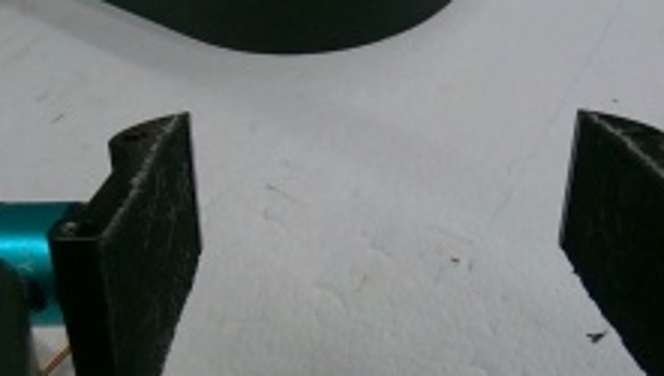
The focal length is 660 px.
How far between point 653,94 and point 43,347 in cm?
20.6

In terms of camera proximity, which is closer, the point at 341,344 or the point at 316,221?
the point at 341,344

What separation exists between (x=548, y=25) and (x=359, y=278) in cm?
13.5

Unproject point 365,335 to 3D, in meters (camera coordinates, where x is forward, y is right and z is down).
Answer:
(0.168, 0.008, 0.038)

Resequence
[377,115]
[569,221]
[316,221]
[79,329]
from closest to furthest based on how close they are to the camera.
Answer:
[79,329], [569,221], [316,221], [377,115]

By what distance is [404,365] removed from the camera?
0.532 feet

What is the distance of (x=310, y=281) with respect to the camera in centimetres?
18.0

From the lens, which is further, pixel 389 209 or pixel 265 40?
pixel 265 40

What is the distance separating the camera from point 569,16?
25.3 cm

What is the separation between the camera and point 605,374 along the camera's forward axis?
0.16 meters

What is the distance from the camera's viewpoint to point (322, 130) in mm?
218

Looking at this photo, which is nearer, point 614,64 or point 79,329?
point 79,329

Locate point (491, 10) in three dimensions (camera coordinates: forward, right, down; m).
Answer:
(0.259, 0.063, -0.070)

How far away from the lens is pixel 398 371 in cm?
16.1

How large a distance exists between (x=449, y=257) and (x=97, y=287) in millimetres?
124

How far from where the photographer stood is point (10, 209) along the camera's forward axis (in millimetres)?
90

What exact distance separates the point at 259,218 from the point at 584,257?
0.365ft

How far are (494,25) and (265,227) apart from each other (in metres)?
0.12

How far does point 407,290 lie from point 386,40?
111mm

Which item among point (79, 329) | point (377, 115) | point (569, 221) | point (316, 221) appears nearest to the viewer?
point (79, 329)

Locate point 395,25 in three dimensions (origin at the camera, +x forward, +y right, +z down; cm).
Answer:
(24.7, 2.4, -6.1)

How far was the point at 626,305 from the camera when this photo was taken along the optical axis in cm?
8.9

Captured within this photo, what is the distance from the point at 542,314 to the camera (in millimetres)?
170
